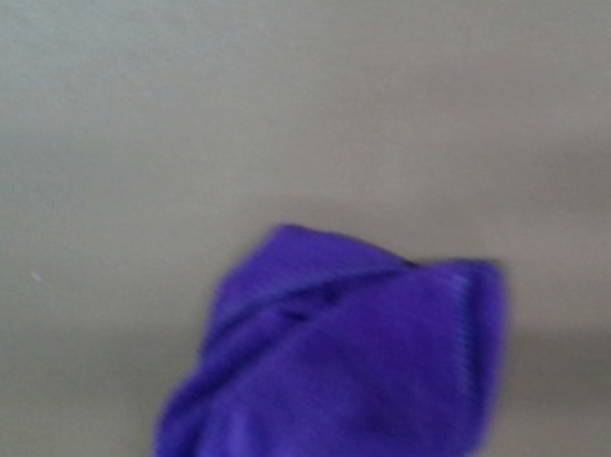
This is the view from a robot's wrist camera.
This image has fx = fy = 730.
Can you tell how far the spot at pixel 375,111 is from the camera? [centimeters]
About 29 centimeters from the camera.
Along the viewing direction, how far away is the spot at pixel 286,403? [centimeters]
28 centimeters from the camera.
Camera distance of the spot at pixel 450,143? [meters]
Close to 0.28 meters.
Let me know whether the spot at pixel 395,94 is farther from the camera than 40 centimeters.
No.
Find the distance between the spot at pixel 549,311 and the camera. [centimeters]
Somewhere near 29 centimeters.
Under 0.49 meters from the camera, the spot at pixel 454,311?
Yes.
